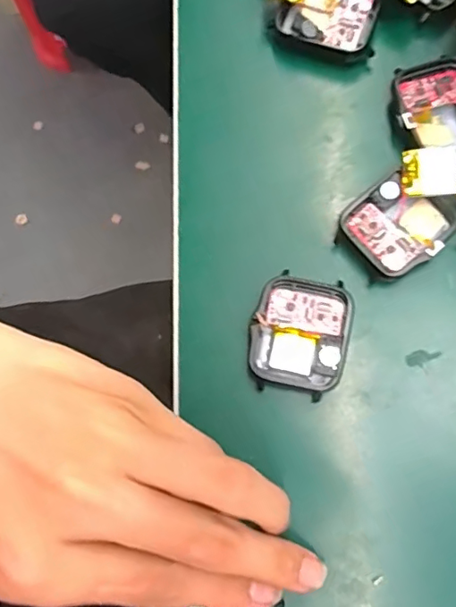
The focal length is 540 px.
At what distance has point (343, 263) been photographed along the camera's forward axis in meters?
0.229

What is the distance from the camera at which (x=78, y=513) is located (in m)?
0.153

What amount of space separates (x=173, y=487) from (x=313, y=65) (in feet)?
0.652

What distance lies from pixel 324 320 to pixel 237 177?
0.364 feet

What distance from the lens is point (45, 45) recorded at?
1.056 metres

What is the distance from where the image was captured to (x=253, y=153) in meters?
0.282

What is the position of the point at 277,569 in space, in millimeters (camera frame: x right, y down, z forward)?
(18, 92, 182)

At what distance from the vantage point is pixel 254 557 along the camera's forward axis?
0.176m

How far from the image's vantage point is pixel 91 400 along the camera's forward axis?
0.574 feet

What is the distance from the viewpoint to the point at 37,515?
0.491ft

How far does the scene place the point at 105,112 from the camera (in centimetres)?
105.3

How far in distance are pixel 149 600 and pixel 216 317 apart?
163 mm

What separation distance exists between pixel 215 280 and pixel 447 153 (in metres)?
0.143

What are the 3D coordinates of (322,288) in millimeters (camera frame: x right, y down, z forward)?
(40, -6, 214)

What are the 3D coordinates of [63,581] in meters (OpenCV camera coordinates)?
(-0.044, 0.078, 0.153)

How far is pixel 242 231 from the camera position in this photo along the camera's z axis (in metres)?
0.298

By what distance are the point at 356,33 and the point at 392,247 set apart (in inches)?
3.95
